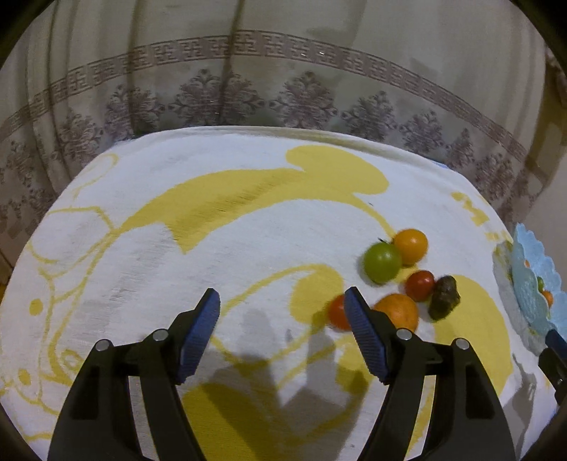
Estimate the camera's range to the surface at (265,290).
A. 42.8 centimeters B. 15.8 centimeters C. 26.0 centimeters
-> B.
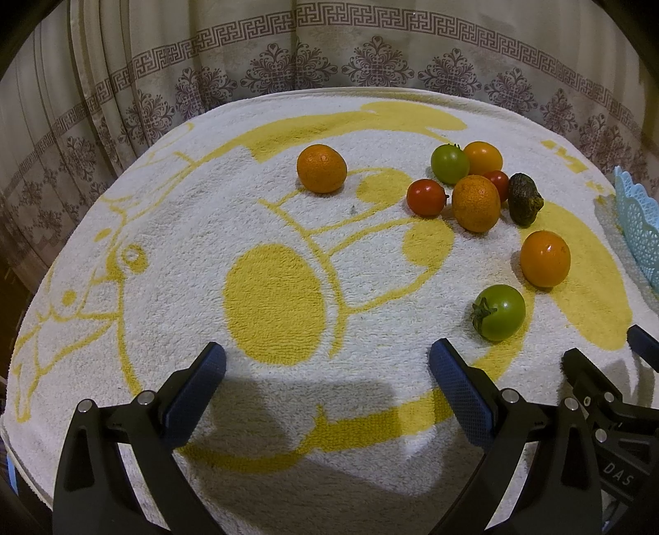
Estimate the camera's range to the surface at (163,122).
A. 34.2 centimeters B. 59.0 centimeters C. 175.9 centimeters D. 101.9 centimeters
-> A.
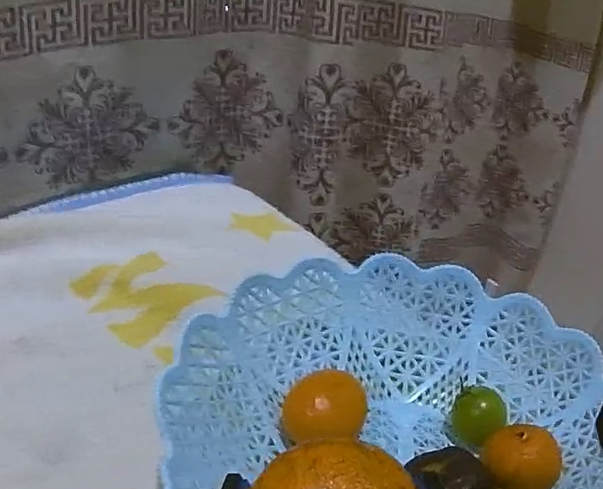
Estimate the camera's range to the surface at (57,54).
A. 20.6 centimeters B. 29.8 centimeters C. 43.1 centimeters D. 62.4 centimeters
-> C.
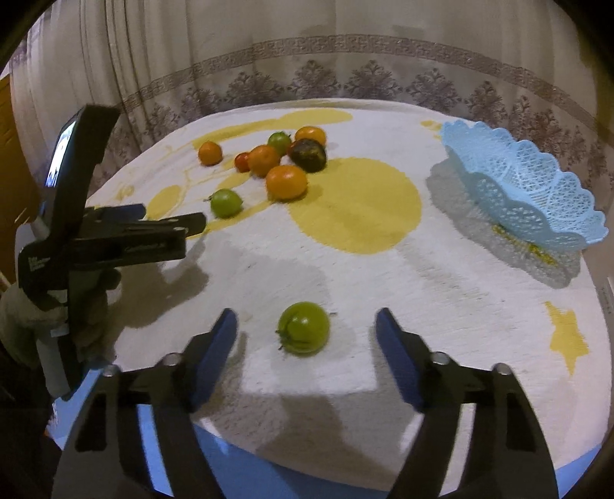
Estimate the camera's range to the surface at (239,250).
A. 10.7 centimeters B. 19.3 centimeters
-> B.
